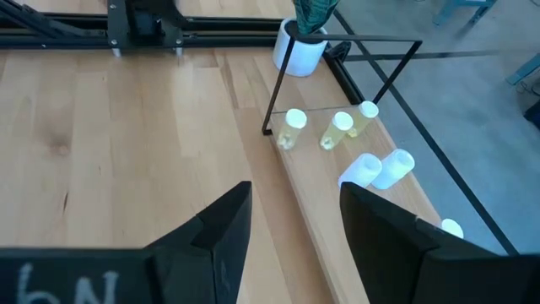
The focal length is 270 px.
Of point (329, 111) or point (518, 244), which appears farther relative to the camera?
point (518, 244)

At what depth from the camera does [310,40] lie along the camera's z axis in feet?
1.695

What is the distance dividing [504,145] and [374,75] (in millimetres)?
1044

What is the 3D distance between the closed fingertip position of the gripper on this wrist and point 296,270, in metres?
0.275

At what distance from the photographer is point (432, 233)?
0.214ft

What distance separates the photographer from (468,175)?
5.575ft

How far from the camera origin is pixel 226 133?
0.444m

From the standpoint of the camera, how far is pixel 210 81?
1.642 ft

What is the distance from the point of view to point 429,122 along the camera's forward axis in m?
1.906

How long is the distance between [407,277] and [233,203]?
0.163 ft

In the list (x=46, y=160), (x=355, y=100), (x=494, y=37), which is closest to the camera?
(x=46, y=160)

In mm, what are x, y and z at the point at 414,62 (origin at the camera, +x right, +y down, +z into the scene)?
(1240, -742, 2325)

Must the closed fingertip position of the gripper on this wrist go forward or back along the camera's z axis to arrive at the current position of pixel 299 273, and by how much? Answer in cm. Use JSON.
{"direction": "forward", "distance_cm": 23.8}

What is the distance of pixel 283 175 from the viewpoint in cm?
42.3

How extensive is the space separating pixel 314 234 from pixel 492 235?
5.494 feet

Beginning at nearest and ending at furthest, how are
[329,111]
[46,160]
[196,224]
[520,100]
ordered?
[196,224] → [46,160] → [329,111] → [520,100]

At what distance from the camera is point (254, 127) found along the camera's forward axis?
0.463 metres

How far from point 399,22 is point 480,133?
1384 millimetres

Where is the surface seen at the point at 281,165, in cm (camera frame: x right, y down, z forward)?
(1.9, 2.4, 43.2)

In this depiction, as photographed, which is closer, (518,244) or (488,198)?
(518,244)

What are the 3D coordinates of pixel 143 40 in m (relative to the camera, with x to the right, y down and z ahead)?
(-0.226, -0.196, 0.487)

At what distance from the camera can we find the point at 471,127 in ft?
6.483

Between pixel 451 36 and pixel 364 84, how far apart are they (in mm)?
1522

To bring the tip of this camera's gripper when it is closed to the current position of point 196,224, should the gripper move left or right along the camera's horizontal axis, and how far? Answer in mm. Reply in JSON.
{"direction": "left", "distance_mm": 29}

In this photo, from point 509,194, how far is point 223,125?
2.014 m

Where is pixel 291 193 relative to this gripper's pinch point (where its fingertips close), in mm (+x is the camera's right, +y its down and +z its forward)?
(22, 47, 299)

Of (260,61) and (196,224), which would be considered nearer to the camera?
(196,224)
